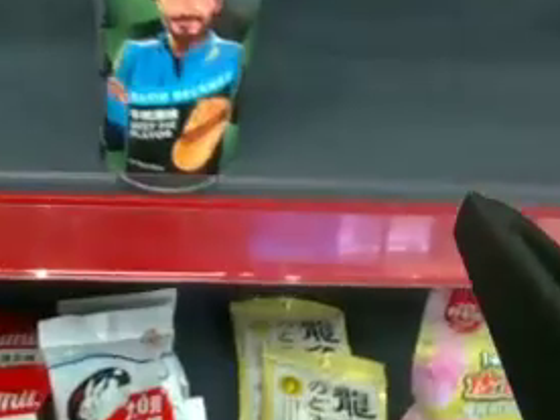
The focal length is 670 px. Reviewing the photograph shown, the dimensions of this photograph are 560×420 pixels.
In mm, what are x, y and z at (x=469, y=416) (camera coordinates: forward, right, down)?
(644, 166, 189)

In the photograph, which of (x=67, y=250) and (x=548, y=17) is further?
(x=548, y=17)

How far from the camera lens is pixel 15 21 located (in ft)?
1.379

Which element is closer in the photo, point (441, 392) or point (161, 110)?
point (161, 110)

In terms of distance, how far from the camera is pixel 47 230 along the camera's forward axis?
292mm

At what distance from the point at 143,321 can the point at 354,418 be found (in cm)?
23.6

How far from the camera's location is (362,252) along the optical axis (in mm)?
330

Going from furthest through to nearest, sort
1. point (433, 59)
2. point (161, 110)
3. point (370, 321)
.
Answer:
point (370, 321), point (433, 59), point (161, 110)

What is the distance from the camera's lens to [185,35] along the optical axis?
0.839 feet

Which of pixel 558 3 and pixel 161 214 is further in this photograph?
pixel 558 3

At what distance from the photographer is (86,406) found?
615mm

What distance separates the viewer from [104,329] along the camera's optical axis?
2.212ft

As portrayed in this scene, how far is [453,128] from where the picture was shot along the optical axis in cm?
37.6

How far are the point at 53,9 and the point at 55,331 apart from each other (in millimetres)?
351

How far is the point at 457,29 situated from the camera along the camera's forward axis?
494mm

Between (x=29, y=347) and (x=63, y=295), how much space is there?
8.6 cm

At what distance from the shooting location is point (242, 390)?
27.74 inches

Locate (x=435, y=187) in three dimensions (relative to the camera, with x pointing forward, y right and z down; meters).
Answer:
(0.331, 0.069, -0.010)

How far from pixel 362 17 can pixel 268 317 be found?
1.302 ft

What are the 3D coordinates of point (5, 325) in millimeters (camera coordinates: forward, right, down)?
(709, -310, 131)

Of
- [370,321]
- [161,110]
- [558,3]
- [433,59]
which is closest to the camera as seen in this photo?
[161,110]

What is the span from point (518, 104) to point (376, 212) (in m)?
0.136

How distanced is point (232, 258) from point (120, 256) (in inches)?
2.05
